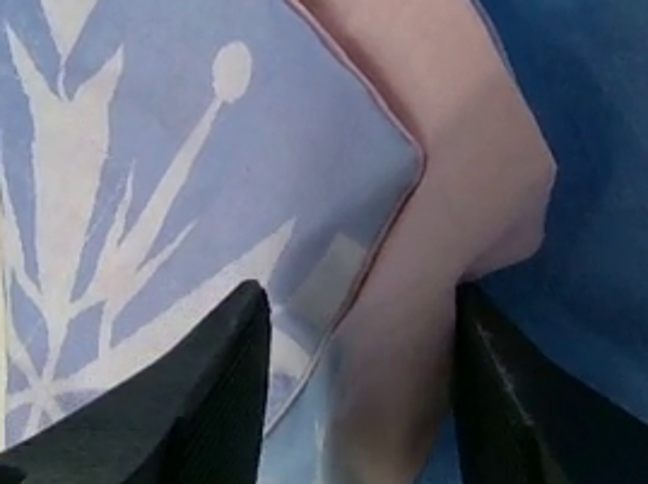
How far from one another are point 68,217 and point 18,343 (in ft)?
0.108

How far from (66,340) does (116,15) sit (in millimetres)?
66

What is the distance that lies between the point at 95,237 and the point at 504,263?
0.276ft

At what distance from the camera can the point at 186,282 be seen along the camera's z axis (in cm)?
17.1

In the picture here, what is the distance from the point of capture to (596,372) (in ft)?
0.423

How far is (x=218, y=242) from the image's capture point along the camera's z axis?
6.48 inches

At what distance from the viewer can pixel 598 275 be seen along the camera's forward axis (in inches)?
4.95

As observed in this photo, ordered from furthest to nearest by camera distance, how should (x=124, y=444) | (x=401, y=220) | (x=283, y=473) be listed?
(x=283, y=473) > (x=401, y=220) > (x=124, y=444)

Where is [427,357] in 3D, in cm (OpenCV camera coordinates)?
(1.5, 1.7, 13.9)

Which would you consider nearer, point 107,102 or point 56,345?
point 107,102

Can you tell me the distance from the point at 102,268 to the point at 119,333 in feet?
0.042

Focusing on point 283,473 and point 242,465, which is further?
point 283,473

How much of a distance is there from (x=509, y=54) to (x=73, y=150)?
8.9 centimetres

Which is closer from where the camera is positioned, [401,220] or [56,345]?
[401,220]

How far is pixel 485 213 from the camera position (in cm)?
13.1

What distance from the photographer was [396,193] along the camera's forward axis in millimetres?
138

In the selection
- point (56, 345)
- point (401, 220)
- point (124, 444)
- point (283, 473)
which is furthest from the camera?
point (56, 345)

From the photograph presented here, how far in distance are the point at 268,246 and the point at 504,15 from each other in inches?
2.21

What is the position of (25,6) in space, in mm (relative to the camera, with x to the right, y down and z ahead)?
(-55, -44, 174)

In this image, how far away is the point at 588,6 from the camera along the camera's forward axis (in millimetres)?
118

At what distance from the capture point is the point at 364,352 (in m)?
0.144

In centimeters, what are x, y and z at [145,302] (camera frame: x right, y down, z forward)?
(-3.3, 1.1, 17.7)

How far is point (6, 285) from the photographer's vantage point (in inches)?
7.84
